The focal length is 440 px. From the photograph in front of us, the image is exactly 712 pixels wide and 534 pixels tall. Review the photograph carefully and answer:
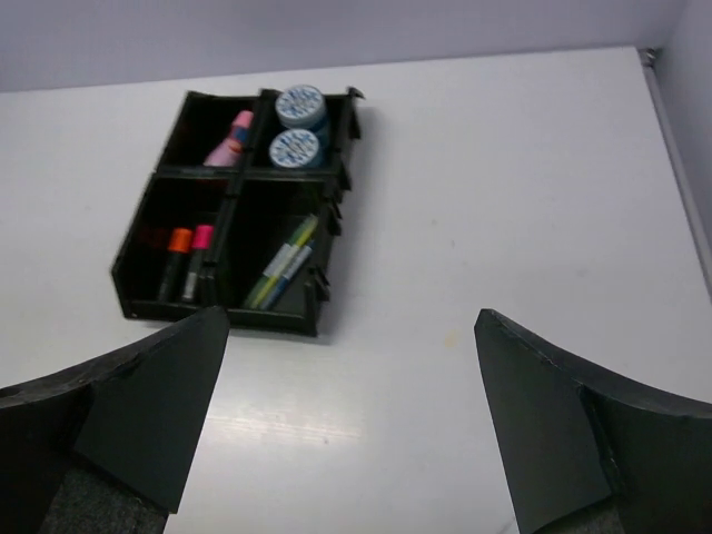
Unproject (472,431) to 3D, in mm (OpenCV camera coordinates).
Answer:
(106, 167, 435)

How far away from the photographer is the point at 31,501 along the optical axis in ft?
0.22

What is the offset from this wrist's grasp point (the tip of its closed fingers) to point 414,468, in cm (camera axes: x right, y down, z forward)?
(5.3, 18.2, 27.8)

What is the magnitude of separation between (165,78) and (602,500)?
84.7cm

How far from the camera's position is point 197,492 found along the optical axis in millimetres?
444

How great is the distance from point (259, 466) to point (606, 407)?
445 millimetres

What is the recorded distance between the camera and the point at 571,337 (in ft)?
1.52

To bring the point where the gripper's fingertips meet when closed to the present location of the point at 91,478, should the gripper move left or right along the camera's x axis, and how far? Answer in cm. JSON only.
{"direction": "left", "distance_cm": 4.4}

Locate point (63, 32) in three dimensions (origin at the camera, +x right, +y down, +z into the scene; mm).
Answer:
(-471, -360, 673)

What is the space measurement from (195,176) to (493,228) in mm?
368

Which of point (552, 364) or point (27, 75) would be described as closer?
point (552, 364)

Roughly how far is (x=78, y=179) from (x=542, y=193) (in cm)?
66.9

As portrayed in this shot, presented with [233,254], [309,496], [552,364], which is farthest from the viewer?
[233,254]

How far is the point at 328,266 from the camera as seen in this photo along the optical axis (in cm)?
50.5

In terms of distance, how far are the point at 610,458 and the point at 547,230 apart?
493 mm

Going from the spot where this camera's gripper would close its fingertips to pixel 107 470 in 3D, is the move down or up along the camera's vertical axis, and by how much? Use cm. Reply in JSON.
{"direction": "down", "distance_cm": 2.0}

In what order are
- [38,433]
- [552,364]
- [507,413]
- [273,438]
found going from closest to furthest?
[38,433], [552,364], [507,413], [273,438]

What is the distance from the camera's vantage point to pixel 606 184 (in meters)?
0.54

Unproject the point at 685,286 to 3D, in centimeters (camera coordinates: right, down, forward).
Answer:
(34.9, 2.5, 47.1)

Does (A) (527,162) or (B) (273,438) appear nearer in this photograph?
(B) (273,438)

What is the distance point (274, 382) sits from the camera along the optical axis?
0.48 meters

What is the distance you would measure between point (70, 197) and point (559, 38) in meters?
0.76

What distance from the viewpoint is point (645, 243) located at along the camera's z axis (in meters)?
0.50

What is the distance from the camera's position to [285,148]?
53.4 cm

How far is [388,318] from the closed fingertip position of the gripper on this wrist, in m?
0.35

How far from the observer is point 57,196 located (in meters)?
0.65

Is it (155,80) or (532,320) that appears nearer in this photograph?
(532,320)
